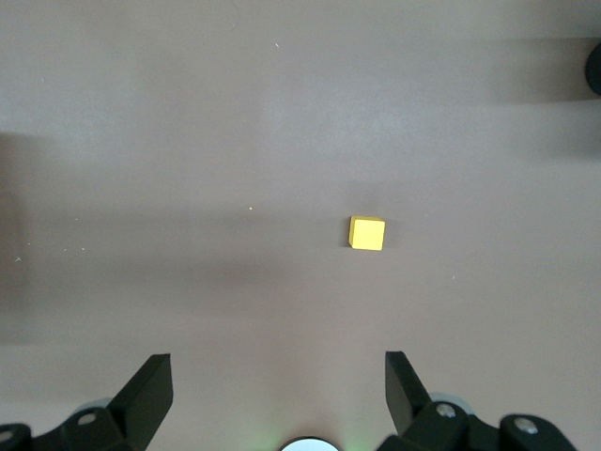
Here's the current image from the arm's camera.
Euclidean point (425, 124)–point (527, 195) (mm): 223
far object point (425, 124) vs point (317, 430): point (317, 430)
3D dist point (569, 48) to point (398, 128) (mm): 302
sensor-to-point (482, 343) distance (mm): 688
